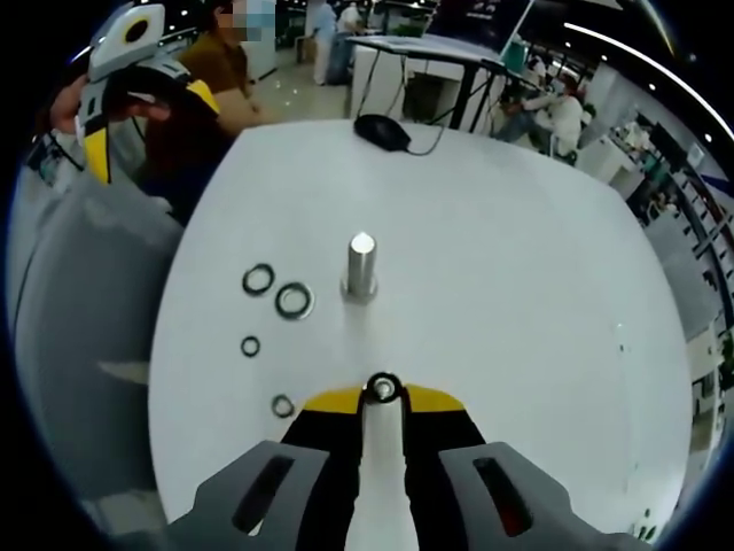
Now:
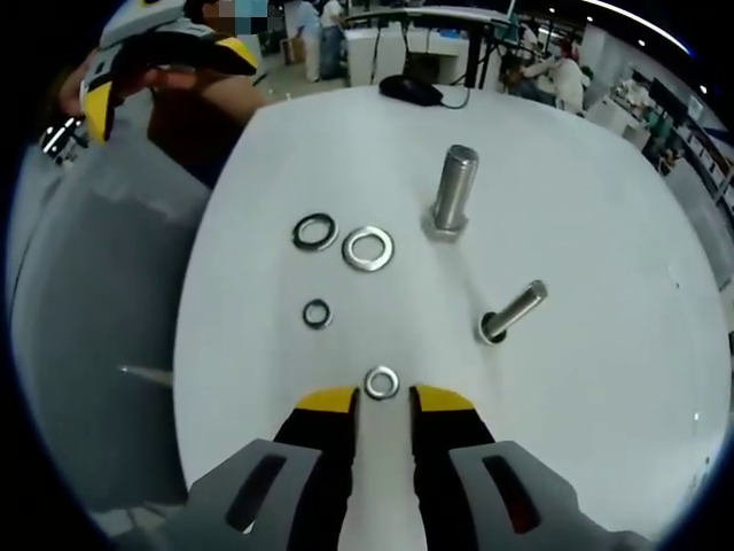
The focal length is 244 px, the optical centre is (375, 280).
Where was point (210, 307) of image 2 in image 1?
[179, 326]
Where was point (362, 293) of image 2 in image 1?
[285, 337]
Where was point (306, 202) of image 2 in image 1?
[258, 250]
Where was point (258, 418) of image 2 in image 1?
[206, 413]
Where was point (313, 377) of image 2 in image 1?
[244, 391]
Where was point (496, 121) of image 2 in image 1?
[457, 171]
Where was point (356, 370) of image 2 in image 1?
[272, 392]
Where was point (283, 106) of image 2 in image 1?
[265, 132]
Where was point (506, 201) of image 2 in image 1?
[429, 265]
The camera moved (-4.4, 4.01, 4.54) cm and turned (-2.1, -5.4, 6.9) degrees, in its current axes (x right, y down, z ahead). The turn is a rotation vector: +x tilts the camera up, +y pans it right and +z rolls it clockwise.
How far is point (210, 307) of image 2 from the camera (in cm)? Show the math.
Same point in image 1: (179, 326)
Lens distortion: too large to triangulate
Depth ≈ 15.2 cm
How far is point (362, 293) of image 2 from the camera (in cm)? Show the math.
Same point in image 1: (285, 337)
Lens distortion: too large to triangulate
Depth ≈ 15.3 cm
